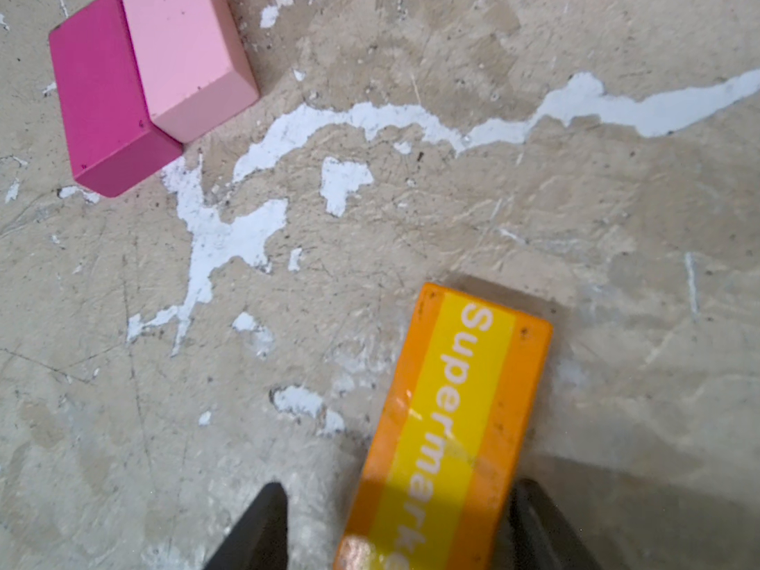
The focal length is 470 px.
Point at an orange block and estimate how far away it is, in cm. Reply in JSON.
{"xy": [445, 462], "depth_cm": 9.1}
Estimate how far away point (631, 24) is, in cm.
12.1
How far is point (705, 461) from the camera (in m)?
0.093
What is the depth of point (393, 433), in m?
0.096
